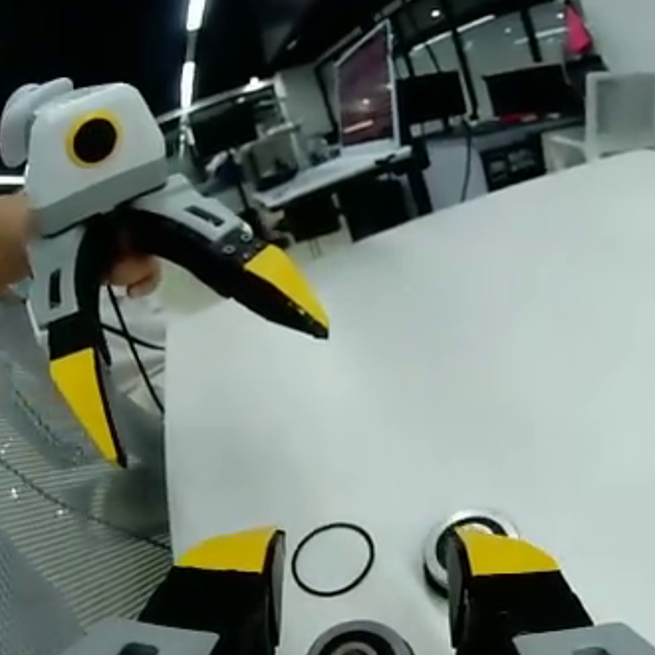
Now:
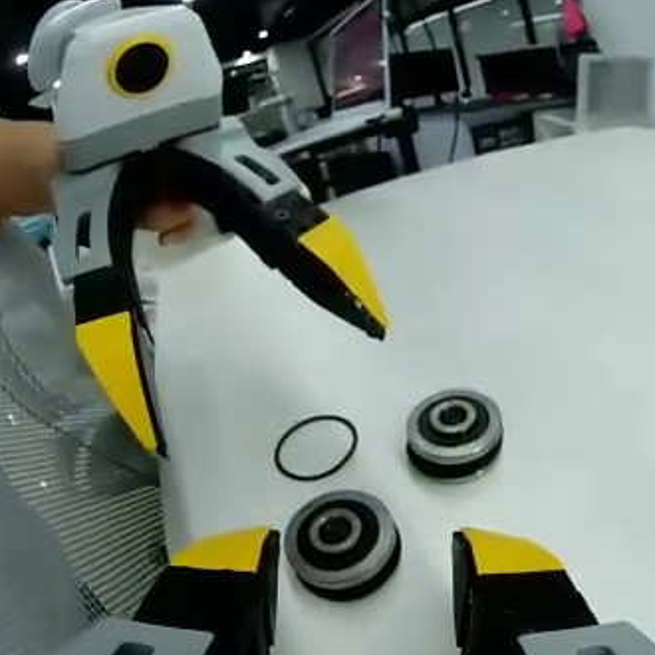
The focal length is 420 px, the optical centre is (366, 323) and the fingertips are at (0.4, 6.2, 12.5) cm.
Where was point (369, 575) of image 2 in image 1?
out of view
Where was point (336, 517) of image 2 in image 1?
[353, 650]
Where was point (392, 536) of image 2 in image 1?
out of view
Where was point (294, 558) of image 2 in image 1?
out of view
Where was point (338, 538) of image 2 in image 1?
out of view
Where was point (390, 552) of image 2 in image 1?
out of view
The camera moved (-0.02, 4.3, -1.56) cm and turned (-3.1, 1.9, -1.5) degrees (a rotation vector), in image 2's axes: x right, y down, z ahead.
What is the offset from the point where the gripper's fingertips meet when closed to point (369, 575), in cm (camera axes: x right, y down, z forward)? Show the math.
In image 1: out of view, so can't triangulate
Depth by eye ≈ 12.6 cm
Right of the camera ≈ 0.1 cm
Down from the camera ≈ 8.7 cm
Offset = (right, down, depth) - fingertips = (0.1, 8.7, 12.6) - (0.4, 6.2, 12.5) = (-0.3, 2.5, 0.1) cm
Would closing now pinch that exact spot? no
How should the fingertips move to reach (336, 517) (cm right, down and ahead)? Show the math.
In image 1: (353, 650)
Lens distortion: too large to triangulate
Depth by eye ≈ 14.3 cm
Right of the camera ≈ -1.1 cm
Down from the camera ≈ 7.1 cm
Offset = (right, down, depth) - fingertips = (-1.1, 7.1, 14.3) - (0.4, 6.2, 12.5) = (-1.5, 0.9, 1.8) cm
Would closing now pinch that exact spot? no
